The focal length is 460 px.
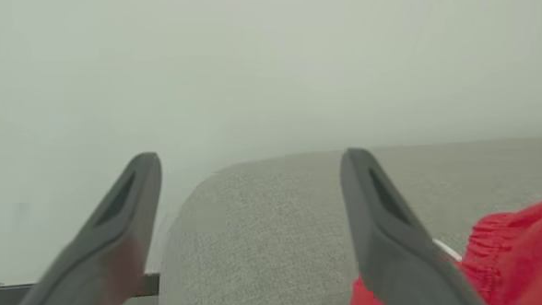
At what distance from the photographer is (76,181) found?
553 millimetres

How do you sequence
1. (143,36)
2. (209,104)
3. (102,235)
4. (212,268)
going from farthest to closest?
(209,104)
(143,36)
(212,268)
(102,235)

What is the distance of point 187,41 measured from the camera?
0.482 m

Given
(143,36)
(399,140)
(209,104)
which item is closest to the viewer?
(143,36)

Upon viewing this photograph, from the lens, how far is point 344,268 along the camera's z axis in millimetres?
301

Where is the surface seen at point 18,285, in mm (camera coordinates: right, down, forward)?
(-365, 194, 629)

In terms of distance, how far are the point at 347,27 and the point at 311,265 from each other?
29.7 cm

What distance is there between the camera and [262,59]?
51.0 cm

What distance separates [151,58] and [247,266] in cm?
27.3

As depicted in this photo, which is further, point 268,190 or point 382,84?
point 382,84

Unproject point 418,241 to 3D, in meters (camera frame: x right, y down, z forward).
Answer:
(0.025, 0.016, 0.082)

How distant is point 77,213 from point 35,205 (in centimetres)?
5.4

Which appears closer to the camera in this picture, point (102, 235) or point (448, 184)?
point (102, 235)

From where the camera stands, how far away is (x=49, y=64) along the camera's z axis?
1.539 ft

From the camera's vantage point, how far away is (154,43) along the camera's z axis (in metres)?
0.478

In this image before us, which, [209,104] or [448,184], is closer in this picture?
[448,184]

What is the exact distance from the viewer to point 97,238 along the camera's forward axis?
0.256ft

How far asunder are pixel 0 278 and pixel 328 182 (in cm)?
51.7

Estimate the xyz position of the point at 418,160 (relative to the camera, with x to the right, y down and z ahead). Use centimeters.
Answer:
(13.1, 0.8, 42.7)

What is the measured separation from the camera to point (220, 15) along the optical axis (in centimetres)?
47.4

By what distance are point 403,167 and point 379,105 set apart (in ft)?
0.565

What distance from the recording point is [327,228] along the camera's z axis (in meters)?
0.336

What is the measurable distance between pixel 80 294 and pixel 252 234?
0.899 ft
